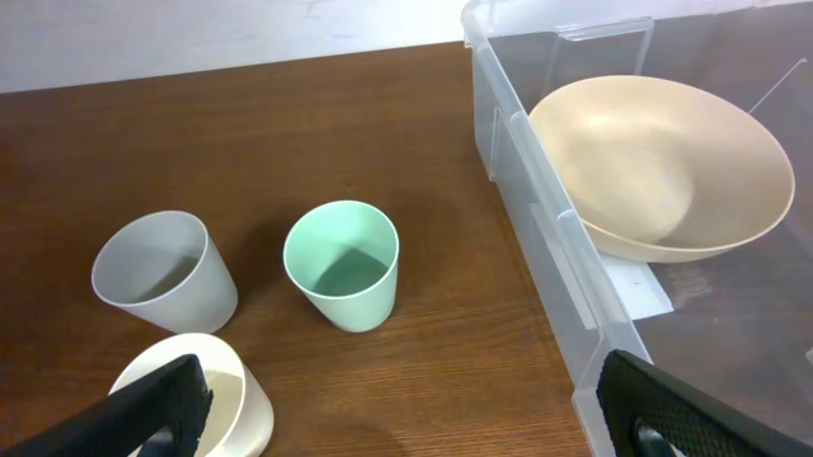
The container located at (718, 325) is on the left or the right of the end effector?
right

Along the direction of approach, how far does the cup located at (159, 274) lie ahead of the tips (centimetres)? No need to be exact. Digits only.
21

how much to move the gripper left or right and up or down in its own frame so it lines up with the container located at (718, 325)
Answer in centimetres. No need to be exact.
right 23, down 13

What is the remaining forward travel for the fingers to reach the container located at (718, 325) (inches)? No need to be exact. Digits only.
7

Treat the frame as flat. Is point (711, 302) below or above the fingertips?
above

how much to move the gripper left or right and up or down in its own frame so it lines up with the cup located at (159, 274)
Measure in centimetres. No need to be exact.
left 20, down 10

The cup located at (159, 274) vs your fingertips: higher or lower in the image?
higher

